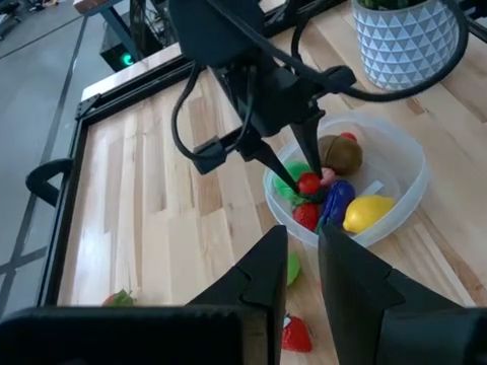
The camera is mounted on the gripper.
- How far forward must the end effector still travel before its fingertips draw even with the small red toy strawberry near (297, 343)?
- 14.4 cm along the approach axis.
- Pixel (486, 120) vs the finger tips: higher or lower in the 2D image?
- Pixel (486, 120) is higher in the 2D image.
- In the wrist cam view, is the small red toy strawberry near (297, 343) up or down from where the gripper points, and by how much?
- Jog 19.1 cm down.
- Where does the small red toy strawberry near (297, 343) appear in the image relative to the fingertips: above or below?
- In the image, the small red toy strawberry near (297, 343) is below the fingertips.
